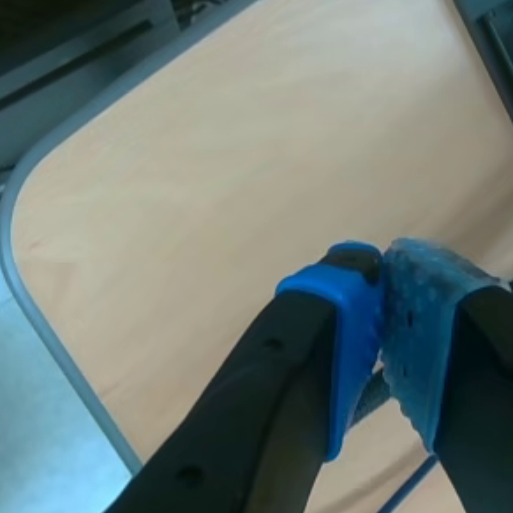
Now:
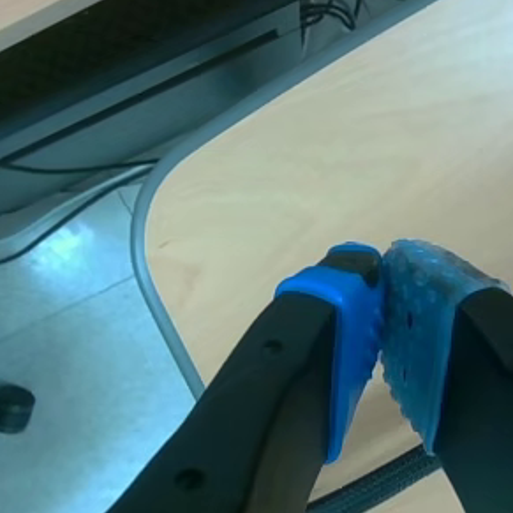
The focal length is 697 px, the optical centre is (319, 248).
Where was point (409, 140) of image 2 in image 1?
[274, 120]
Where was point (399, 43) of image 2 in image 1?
[255, 24]
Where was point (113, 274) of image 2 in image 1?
hidden
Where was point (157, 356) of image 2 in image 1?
hidden
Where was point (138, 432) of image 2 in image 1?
[57, 443]
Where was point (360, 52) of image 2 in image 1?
[217, 35]
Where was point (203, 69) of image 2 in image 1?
[77, 64]
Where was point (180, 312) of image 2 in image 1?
[58, 313]
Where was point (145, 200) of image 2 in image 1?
[8, 201]
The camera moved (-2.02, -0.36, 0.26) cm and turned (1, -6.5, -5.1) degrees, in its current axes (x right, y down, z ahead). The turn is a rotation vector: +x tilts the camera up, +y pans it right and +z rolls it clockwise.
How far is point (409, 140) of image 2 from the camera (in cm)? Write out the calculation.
In image 1: (274, 120)
Lens distortion: small
With the camera's turn undone = (274, 120) rotated by (-1, 6.5, 5.1) degrees = (364, 133)
Parallax in x = 364 - 409 = -45 px
Pixels from centre = 364 - 319 = 45 px
Depth = (focal length * move right - pixels from centre * move ahead) / parallax = (697 * (-2.02) - 45 * 0.26) / (-45) = (-1407.94 - 11.7) / (-45) = -1419.64 / (-45) = 31.5 cm
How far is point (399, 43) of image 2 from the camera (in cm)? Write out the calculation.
In image 1: (255, 24)
Lens distortion: small
With the camera's turn undone = (255, 24) rotated by (-1, 6.5, 5.1) degrees = (354, 37)
Parallax in x = 354 - 399 = -45 px
Pixels from centre = 354 - 319 = 35 px
Depth = (focal length * move right - pixels from centre * move ahead) / parallax = (697 * (-2.02) - 35 * 0.26) / (-45) = (-1407.94 - 9.1) / (-45) = -1417.04 / (-45) = 31.5 cm
